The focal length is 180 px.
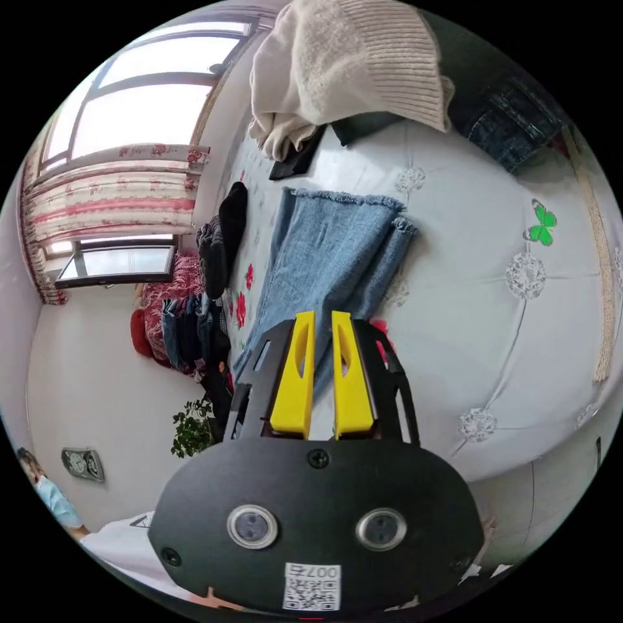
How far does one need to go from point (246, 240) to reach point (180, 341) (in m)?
0.654

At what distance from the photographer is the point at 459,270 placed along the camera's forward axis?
4.38 inches

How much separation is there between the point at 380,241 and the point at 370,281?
39 mm

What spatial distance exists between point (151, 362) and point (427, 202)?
198.1 cm

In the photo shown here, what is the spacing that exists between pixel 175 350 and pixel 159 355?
27.89 inches

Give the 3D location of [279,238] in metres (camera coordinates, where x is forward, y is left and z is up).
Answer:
(0.331, 0.063, 0.154)

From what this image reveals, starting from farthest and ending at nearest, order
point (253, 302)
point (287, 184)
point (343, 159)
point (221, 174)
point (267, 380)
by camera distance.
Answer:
point (221, 174) → point (253, 302) → point (287, 184) → point (343, 159) → point (267, 380)

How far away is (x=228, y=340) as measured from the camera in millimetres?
825

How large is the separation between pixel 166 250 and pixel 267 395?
2.161 metres

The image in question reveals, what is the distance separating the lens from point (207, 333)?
845 millimetres

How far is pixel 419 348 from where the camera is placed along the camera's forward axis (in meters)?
0.142

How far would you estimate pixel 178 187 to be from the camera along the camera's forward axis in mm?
1033

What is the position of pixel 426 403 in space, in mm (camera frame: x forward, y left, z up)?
(133, -102, -77)

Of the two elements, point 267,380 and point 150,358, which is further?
point 150,358

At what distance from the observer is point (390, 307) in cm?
16.7

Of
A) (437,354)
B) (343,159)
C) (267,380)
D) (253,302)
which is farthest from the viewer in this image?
(253,302)

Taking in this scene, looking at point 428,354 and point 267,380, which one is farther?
point 428,354

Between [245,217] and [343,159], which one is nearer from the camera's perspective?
[343,159]

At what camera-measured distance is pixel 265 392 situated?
0.070 m

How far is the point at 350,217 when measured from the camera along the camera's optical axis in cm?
18.8

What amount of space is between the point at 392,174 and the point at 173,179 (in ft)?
5.768

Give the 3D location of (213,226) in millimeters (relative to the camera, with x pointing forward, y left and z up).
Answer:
(666, 428, 394)

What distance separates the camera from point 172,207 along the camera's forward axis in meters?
1.138
